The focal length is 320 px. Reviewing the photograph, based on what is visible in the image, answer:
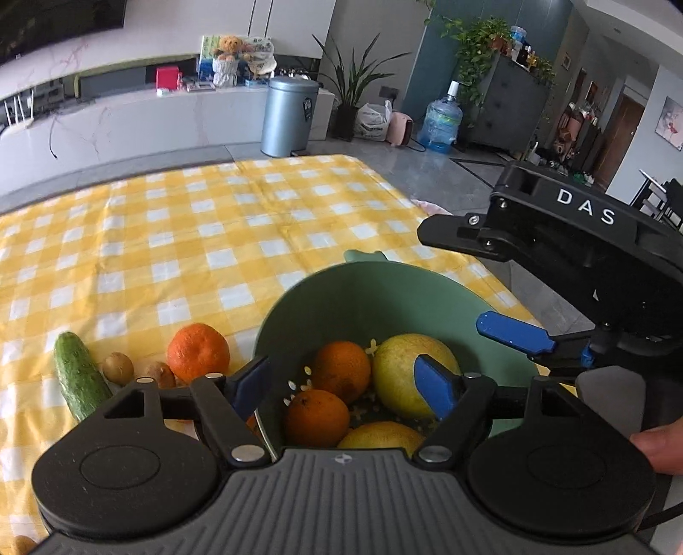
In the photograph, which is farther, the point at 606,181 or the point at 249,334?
the point at 606,181

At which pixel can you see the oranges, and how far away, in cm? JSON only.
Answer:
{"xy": [317, 412], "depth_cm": 18.8}

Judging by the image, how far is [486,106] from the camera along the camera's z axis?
7.107 ft

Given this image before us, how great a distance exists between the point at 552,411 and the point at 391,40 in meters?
2.402

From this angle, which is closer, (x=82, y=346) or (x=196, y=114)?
(x=82, y=346)

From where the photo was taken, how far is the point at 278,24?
1.331 m

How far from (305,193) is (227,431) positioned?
1.398 ft

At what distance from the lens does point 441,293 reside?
0.251 metres

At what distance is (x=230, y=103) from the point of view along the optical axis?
134.8 cm

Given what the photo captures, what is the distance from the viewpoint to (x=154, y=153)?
1.304 meters

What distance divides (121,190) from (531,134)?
367.0cm

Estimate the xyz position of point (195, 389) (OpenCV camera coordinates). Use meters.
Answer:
(-0.045, 0.032, 0.087)

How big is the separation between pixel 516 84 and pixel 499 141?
616 mm

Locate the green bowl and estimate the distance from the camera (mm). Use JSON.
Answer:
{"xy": [384, 286], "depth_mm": 251}

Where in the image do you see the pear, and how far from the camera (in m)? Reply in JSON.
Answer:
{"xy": [399, 372], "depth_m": 0.211}

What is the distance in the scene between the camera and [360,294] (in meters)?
0.245

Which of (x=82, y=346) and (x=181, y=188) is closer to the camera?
(x=82, y=346)

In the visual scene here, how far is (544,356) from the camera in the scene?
162 millimetres

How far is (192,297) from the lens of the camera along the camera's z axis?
0.277 meters

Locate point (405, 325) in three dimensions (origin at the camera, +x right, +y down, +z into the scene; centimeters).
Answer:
(5.3, 3.4, 26.7)
